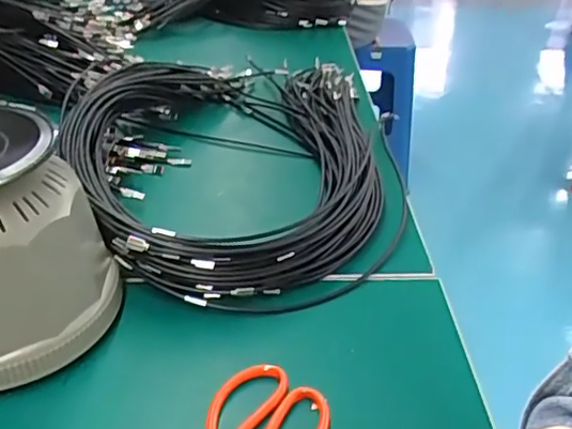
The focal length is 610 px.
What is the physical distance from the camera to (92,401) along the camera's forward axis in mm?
404

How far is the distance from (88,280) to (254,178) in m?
0.225

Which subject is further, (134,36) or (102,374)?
(134,36)

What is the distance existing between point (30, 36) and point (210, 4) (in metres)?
0.327

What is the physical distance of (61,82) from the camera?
2.519 ft

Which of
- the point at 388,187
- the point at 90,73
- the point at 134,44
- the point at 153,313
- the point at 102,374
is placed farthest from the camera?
the point at 134,44

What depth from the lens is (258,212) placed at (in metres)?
0.591

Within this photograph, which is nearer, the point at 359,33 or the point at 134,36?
the point at 134,36

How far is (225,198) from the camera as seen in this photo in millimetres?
595

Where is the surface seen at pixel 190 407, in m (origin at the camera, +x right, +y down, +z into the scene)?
(-0.063, 0.128, 0.404)

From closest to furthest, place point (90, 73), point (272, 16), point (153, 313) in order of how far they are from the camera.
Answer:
point (153, 313), point (90, 73), point (272, 16)

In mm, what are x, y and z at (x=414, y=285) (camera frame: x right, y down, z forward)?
(106, 58, 501)

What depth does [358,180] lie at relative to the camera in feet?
1.757

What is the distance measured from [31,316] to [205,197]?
0.199 m

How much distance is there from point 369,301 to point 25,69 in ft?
1.761

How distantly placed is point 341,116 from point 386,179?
110 millimetres

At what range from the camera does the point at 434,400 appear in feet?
1.337

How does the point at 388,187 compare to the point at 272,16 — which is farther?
the point at 272,16

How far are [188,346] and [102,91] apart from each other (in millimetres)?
274

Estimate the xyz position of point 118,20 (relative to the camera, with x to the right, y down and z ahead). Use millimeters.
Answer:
(-254, -293, 930)

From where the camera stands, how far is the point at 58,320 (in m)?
0.469

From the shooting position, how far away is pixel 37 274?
0.450 m

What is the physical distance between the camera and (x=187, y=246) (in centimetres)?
44.8
